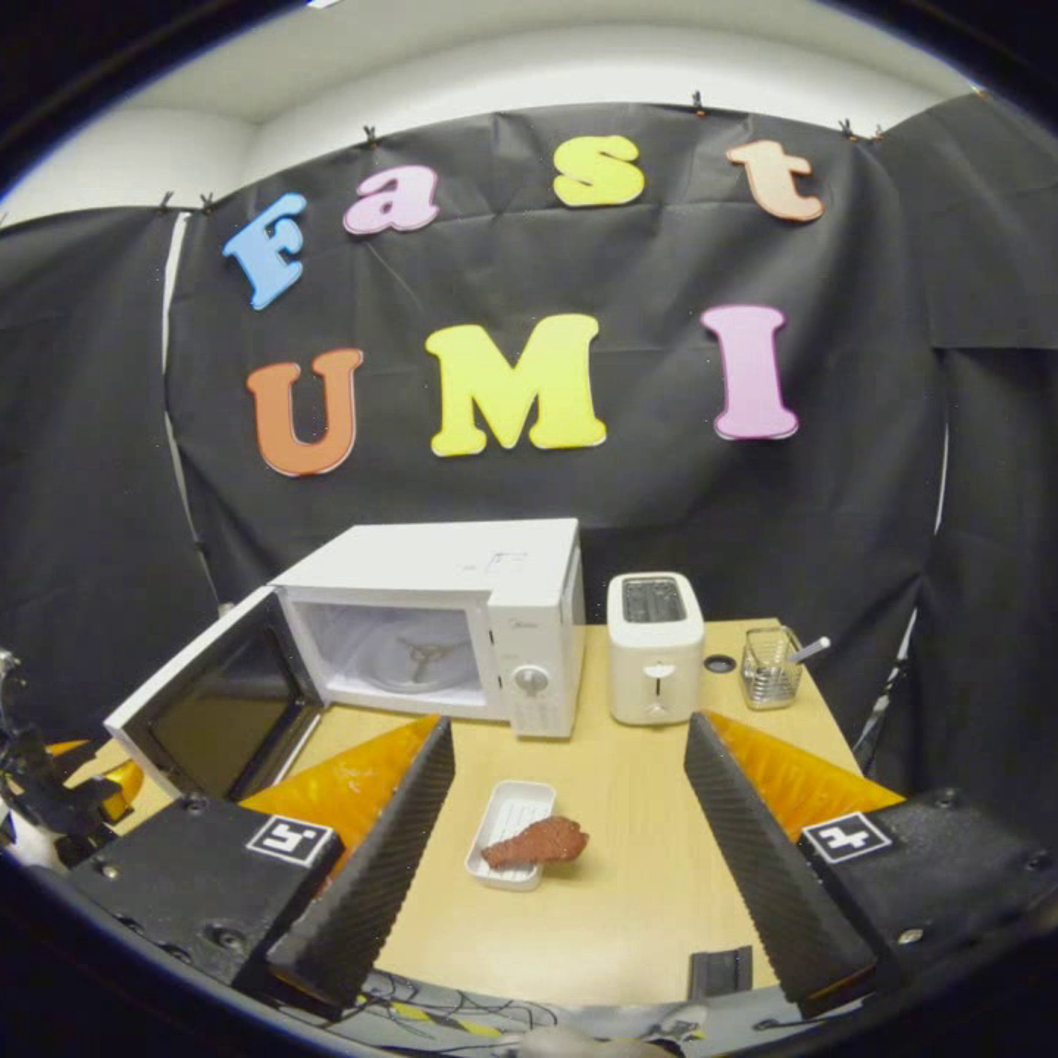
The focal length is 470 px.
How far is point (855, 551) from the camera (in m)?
0.875
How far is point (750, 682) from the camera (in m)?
0.594
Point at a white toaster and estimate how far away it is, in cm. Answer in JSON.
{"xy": [654, 648], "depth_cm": 54.8}
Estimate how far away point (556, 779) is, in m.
0.509
